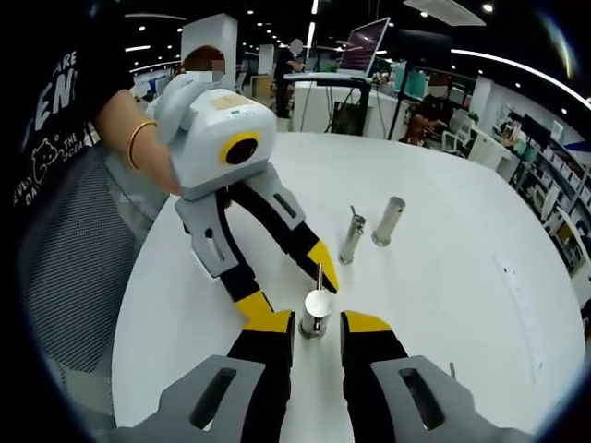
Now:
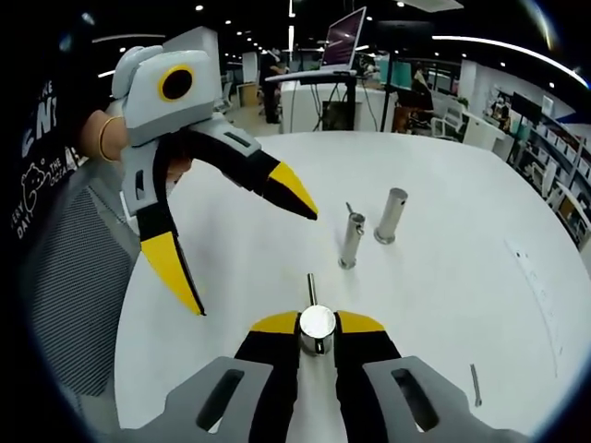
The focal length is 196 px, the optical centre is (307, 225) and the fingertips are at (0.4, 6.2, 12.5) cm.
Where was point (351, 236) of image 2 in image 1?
[352, 235]
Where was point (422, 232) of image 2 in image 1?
[416, 239]
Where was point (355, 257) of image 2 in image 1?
[352, 254]
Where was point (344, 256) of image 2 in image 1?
[343, 252]
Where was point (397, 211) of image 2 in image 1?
[394, 218]
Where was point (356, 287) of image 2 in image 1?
[352, 281]
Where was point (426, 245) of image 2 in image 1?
[418, 251]
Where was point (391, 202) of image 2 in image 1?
[390, 209]
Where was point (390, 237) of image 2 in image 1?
[385, 240]
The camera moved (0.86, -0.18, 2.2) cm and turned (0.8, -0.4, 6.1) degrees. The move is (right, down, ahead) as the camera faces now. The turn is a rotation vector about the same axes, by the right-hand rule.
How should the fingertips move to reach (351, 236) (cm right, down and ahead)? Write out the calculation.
Same point in image 1: (352, 235)
Lens distortion: small
Corrected for the turn = (352, 235) rotated by (-0.8, 0.4, -6.1) degrees = (354, 233)
Disparity in x = 354 − 351 = 3 px, too small to triangulate
Estimated depth ≈ 16.4 cm
Right of the camera = (x − centre x) × depth / focal length = (351 − 307) × 16.4 / 196 = 3.7 cm
Down from the camera = (y − centre y) × depth / focal length = (236 − 225) × 16.4 / 196 = 0.9 cm
Offset = (right, down, depth) − fingertips = (3.7, 0.9, 16.4) − (0.4, 6.2, 12.5) = (3.3, -5.3, 3.9) cm
Between the fingers? no
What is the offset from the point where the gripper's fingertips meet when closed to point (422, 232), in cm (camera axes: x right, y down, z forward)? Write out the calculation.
Same point in image 1: (416, 239)
Lens distortion: too large to triangulate
Estimated depth ≈ 22.7 cm
Right of the camera ≈ 15.1 cm
Down from the camera ≈ 0.9 cm
Offset = (right, down, depth) − fingertips = (15.1, 0.9, 22.7) − (0.4, 6.2, 12.5) = (14.7, -5.3, 10.2) cm
Between the fingers? no
